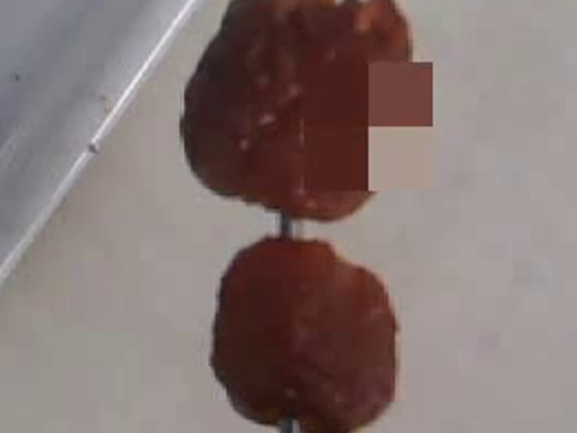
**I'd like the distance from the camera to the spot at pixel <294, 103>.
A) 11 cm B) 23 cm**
A) 11 cm

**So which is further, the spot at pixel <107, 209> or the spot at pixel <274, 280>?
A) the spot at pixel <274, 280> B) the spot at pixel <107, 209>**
B) the spot at pixel <107, 209>

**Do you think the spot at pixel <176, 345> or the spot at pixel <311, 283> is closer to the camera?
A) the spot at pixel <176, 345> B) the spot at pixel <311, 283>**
B) the spot at pixel <311, 283>

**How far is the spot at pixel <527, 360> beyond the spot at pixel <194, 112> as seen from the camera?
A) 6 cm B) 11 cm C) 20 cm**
A) 6 cm

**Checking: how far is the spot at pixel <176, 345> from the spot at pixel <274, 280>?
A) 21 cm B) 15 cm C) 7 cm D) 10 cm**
C) 7 cm

